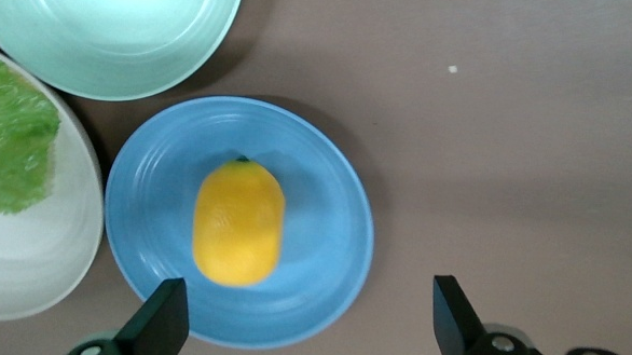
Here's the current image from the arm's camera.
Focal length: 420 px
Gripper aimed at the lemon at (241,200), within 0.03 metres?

no

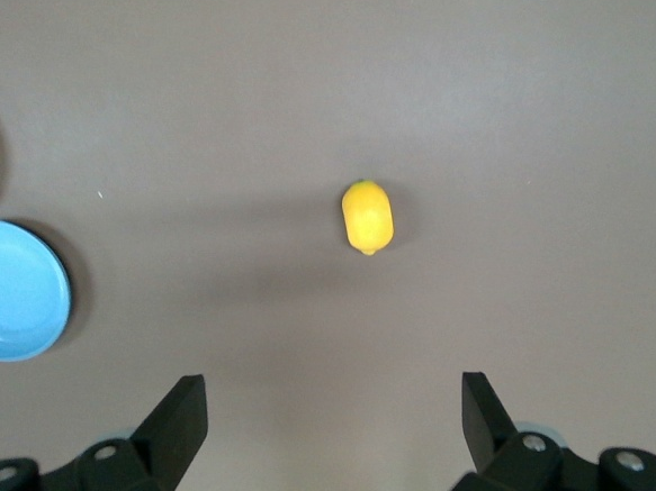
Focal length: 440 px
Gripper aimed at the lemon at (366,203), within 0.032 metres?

no

